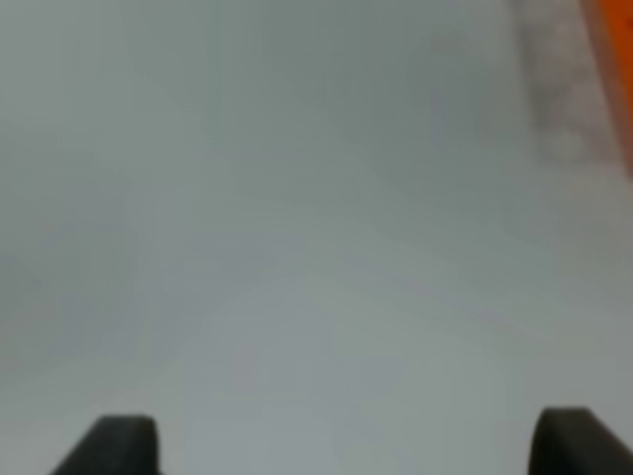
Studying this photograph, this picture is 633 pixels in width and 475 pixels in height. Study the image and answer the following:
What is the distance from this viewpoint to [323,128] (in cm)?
41.0

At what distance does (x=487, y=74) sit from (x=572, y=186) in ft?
0.19

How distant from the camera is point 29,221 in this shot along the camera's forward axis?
37.5 centimetres

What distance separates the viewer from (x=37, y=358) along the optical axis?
0.35m

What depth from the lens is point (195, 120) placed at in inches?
16.00

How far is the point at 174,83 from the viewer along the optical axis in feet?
1.36

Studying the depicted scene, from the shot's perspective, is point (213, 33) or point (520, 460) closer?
point (520, 460)

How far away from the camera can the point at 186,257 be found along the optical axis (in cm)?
37.3

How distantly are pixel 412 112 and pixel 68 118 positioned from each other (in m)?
0.12

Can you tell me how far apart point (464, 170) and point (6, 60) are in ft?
0.54

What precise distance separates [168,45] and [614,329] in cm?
18.6

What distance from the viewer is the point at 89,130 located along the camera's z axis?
40.0 cm

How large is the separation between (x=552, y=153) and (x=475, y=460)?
0.12 meters

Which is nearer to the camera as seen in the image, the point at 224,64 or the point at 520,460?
the point at 520,460

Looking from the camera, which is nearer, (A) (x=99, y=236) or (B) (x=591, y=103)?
(A) (x=99, y=236)

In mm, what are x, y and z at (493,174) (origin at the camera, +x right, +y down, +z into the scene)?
(61, -22, 404)

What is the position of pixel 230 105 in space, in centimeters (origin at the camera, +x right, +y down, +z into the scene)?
(-3.0, -4.7, 41.2)

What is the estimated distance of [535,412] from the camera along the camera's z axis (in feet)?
1.15

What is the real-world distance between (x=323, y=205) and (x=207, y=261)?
0.147 feet

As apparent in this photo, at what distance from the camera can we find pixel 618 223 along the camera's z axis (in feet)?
1.30

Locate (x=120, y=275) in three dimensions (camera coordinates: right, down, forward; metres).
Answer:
(-0.061, 0.012, 0.367)
